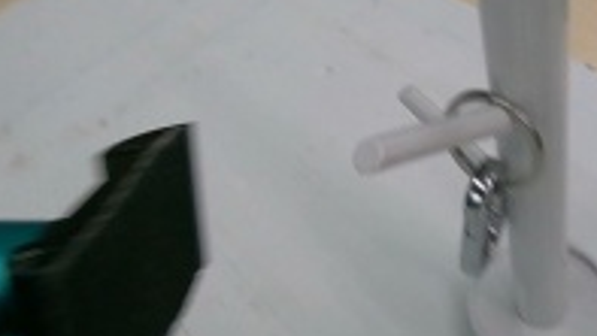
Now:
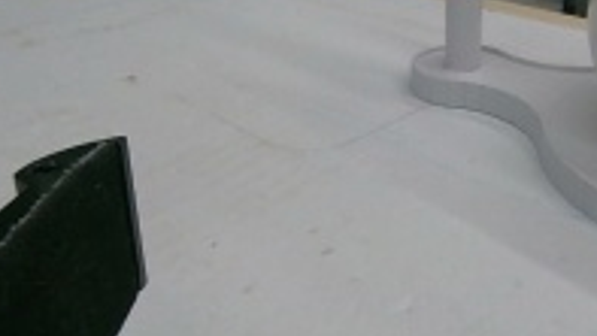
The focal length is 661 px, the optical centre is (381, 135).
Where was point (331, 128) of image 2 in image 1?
out of view
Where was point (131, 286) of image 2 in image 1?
on the gripper
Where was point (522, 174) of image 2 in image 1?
out of view
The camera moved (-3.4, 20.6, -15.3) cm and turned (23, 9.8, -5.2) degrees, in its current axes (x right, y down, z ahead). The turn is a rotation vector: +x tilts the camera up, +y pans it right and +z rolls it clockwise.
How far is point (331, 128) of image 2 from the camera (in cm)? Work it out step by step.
Same point in image 1: out of view, so can't triangulate
Depth ~ 33.6 cm
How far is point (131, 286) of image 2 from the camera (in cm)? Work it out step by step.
Same point in image 1: it moves with the camera, so can't triangulate
Depth ~ 8.9 cm
